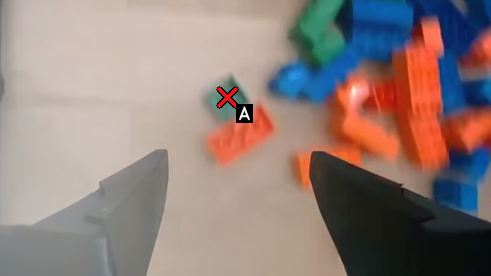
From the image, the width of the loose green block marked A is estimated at 3.6 centimeters.
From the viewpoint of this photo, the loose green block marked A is 28.1 centimeters away.
